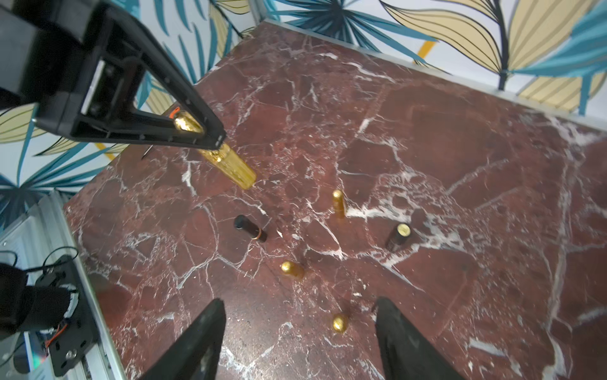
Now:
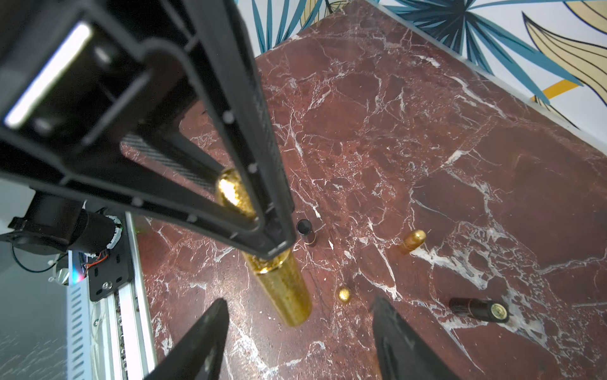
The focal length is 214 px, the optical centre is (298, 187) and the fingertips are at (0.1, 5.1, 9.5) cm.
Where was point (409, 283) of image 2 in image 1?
[351, 241]
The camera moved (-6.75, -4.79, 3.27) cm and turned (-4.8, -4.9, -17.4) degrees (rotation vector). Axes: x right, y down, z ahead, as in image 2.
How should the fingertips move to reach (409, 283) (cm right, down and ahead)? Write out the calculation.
Match in image 1: (351, 241)
Lens distortion: small
Without the rotation = (351, 241) rotated by (4.8, 4.9, 17.4) degrees = (353, 240)
Parallax in x = 353 - 409 = -56 px
Pixels from centre = 353 - 298 = 55 px
Depth = (focal length * move right - pixels from centre * move ahead) / parallax = (214 * (-6.75) - 55 * 3.27) / (-56) = (-1444.5 - 179.85) / (-56) = -1624.35 / (-56) = 29.0 cm
Right of the camera: about 15.3 cm
Down from the camera: about 12.1 cm
Offset = (right, down, depth) - fingertips = (15.3, 12.1, 29.0) - (0.1, 5.1, 9.5) = (15.2, 7.0, 19.5) cm
Between the fingers? no
